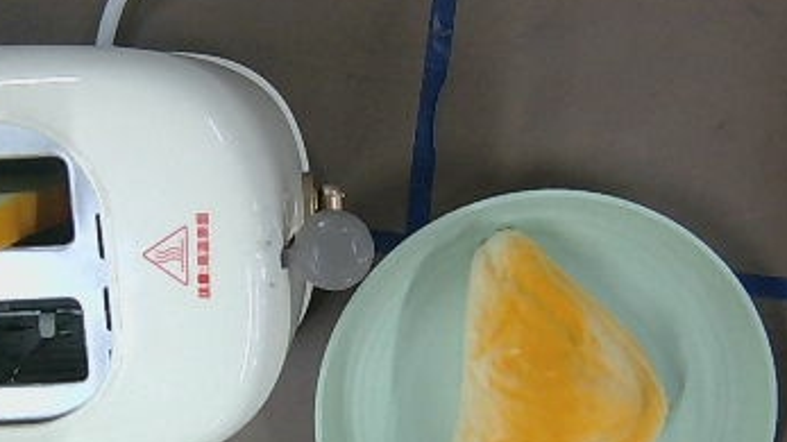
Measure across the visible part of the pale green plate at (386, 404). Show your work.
Real size ≈ 19.8 cm
Edges: (316, 410), (774, 410)
Size in the image = 774 - 316 = 458 px
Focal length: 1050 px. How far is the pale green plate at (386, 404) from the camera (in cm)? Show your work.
Depth = focal length × real size / size in the image = 1050 × 19.8 / 458 = 45.4 cm
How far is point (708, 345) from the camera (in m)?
0.456
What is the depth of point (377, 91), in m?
0.444
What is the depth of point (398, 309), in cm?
45.7
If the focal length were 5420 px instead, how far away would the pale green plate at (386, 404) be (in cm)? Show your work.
Depth = focal length × real size / size in the image = 5420 × 19.8 / 458 = 234.3 cm
